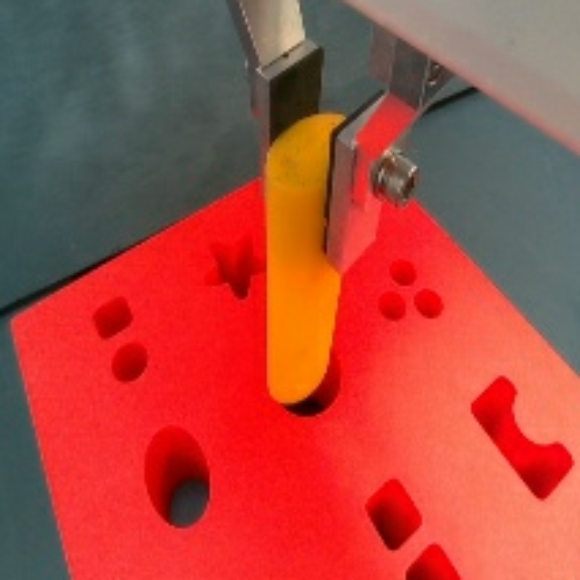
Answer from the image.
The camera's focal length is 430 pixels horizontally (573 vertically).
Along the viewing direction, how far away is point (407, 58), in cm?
about 9.3 centimetres
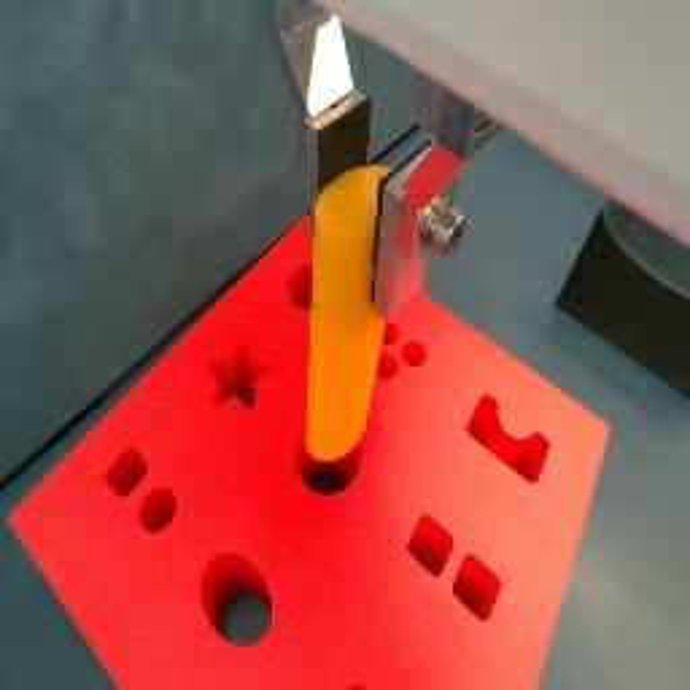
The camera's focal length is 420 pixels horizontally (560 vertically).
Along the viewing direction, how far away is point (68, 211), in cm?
about 28.2 centimetres
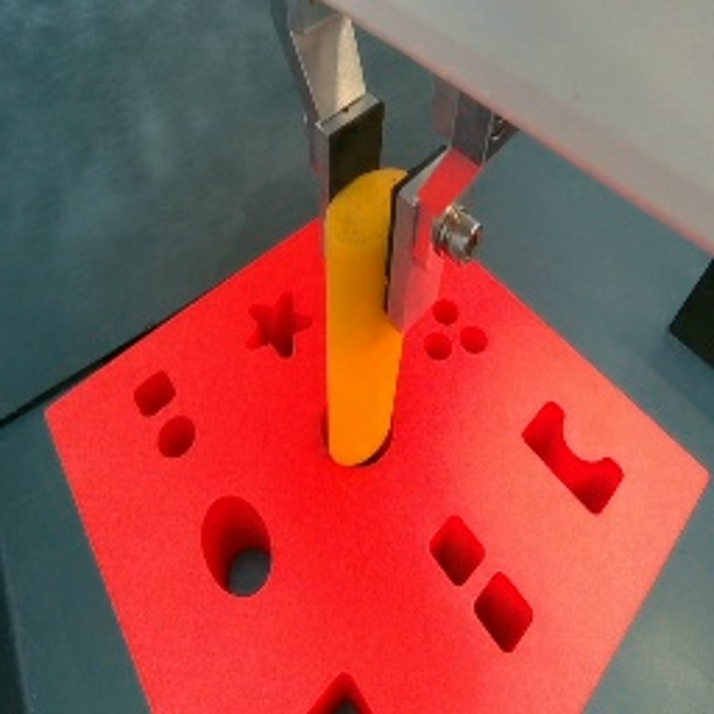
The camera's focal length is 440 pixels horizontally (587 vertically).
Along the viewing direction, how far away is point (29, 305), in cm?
about 27.4 centimetres
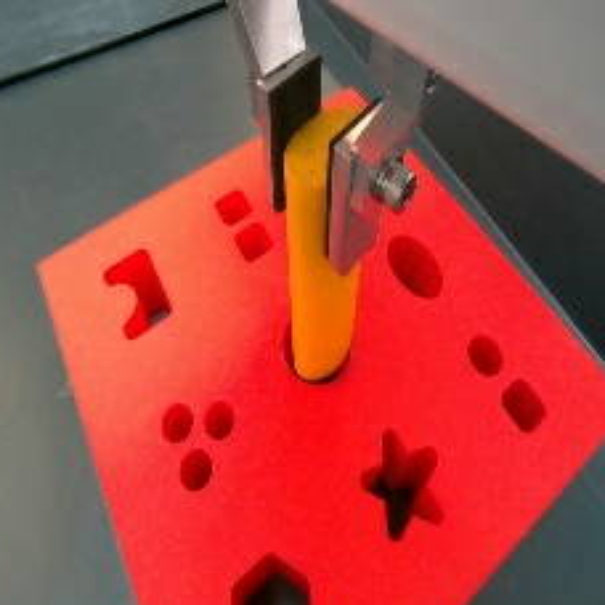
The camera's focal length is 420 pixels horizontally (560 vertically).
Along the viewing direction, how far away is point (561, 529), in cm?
about 22.7 centimetres
